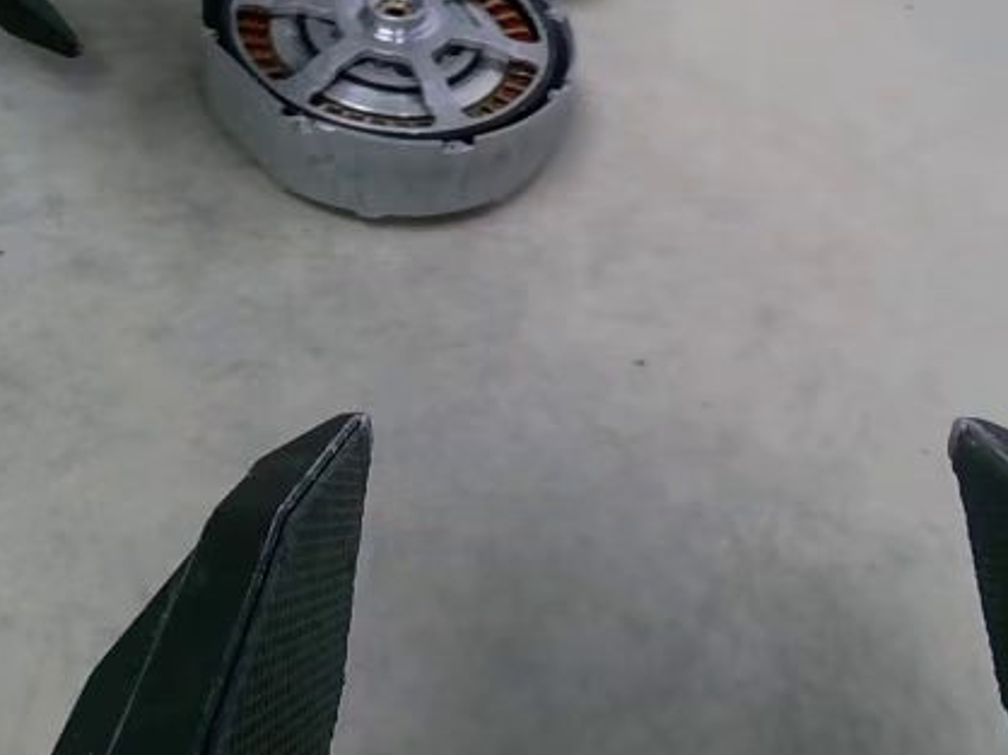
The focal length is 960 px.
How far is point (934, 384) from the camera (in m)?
0.223
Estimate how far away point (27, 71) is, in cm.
22.5
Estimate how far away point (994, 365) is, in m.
0.231
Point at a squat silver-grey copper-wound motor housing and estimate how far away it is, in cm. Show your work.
Position in the image: (387, 71)
Opposite edges: (207, 90), (572, 37)
Span in the image = sqrt((572 - 207)**2 + (90 - 37)**2) = 369 px
Physical span ~ 8.9 cm
Distance = focal length * physical span / span in the image = 960 * 8.9 / 369 = 23.2 cm
